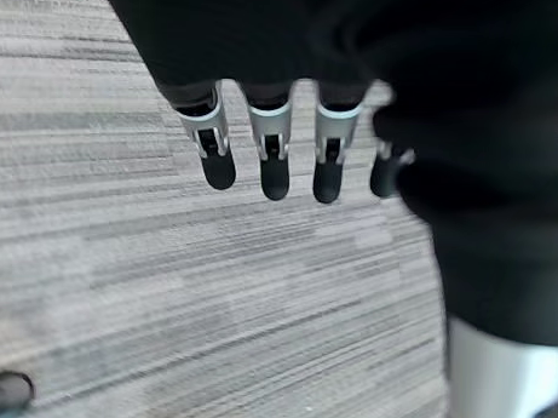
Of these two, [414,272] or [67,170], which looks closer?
[67,170]

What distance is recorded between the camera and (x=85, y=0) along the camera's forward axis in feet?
2.044

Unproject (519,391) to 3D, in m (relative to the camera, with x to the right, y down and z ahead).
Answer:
(0.052, 0.040, 0.073)

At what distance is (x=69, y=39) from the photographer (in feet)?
1.967

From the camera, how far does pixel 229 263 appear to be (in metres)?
0.602

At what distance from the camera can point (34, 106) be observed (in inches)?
22.18

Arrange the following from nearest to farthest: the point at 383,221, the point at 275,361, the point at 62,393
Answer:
1. the point at 62,393
2. the point at 275,361
3. the point at 383,221

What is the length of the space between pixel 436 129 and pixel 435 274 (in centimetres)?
79.5

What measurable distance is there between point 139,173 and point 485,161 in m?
0.578

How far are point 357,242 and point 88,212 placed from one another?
43.7cm

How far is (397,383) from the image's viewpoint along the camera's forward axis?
2.208 ft

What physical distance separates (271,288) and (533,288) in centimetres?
57.4

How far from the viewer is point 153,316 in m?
0.543

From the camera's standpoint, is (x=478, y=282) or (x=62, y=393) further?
(x=62, y=393)

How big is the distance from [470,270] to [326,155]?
0.338 ft

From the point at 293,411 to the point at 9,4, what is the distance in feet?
2.280

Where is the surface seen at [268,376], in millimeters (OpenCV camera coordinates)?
(-18, 264, 580)

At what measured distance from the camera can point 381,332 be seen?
687 millimetres

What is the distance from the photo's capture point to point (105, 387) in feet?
1.645

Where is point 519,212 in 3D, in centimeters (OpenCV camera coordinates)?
(3.9, 0.0, 5.7)

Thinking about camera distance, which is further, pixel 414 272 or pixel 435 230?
pixel 414 272

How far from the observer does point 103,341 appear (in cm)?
51.5

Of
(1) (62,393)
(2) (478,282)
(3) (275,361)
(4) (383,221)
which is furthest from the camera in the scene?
(4) (383,221)
